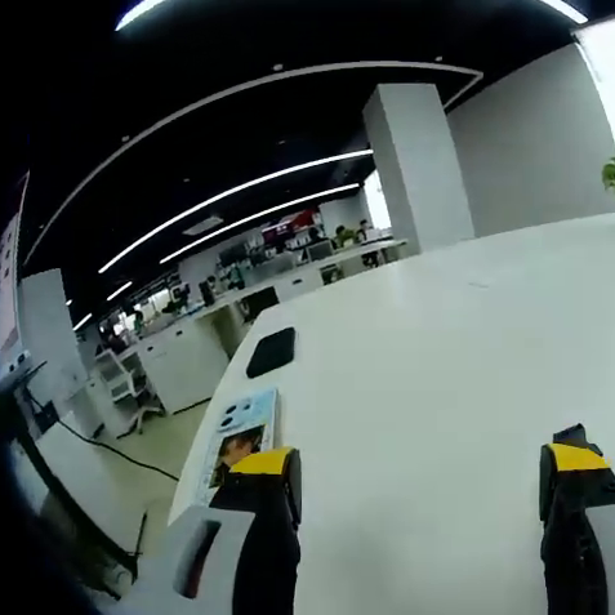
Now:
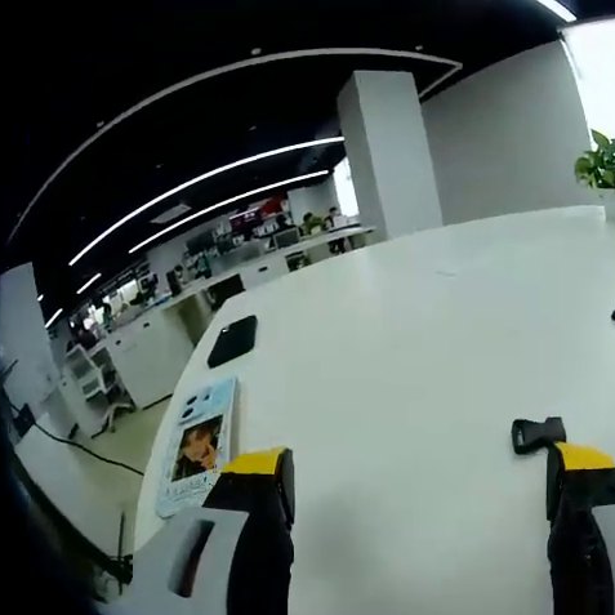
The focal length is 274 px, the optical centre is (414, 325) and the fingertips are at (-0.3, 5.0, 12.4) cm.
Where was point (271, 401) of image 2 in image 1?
[312, 413]
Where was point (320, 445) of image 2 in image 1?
[349, 454]
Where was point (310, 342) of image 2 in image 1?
[349, 355]
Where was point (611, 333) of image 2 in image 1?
out of view
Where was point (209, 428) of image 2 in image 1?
[250, 438]
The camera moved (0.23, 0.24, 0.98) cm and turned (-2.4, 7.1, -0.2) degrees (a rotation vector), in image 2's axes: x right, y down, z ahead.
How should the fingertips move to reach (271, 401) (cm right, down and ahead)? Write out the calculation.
Match in image 1: (312, 413)
Lens distortion: too large to triangulate
Estimated depth ≈ 20.7 cm
Right of the camera ≈ -12.4 cm
Down from the camera ≈ 6.6 cm
From the fingertips = (right, down, depth) - fingertips = (-12.4, 6.6, 20.7) - (-0.3, 5.0, 12.4) = (-12.1, 1.6, 8.3) cm
If I closed now, would that point be between the fingertips? no
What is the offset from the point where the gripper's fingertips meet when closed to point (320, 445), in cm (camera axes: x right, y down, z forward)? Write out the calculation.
Match in image 1: (349, 454)
Lens distortion: too large to triangulate
Estimated depth ≈ 15.6 cm
Right of the camera ≈ -6.0 cm
Down from the camera ≈ 7.7 cm
From the fingertips = (right, down, depth) - fingertips = (-6.0, 7.7, 15.6) - (-0.3, 5.0, 12.4) = (-5.7, 2.7, 3.2) cm
If I closed now, would that point be between the fingertips? no
